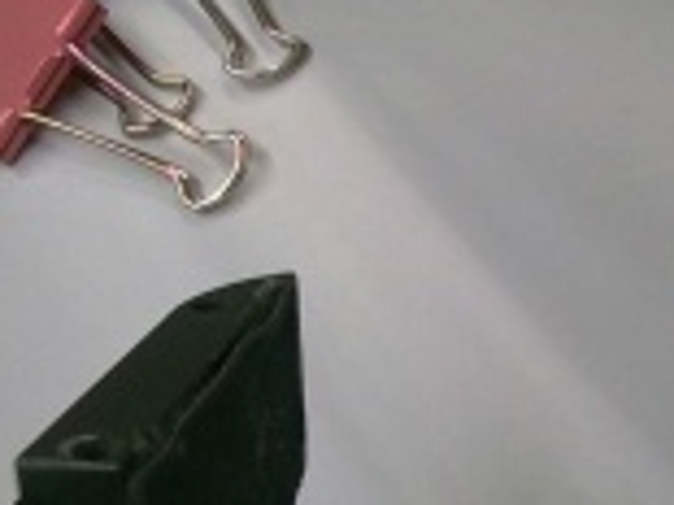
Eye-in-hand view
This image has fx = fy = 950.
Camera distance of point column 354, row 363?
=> Approximately 0.184 meters.
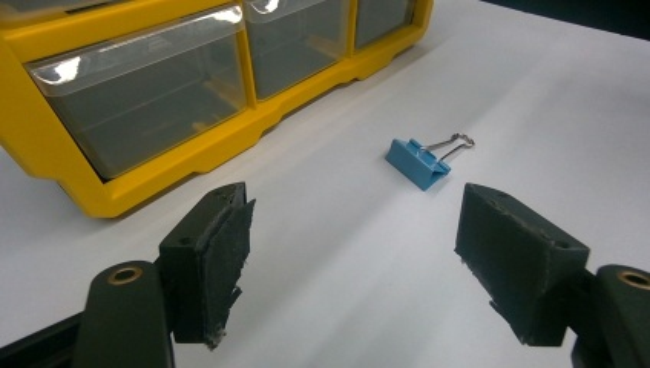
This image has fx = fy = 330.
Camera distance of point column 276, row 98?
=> Approximately 0.282 meters.
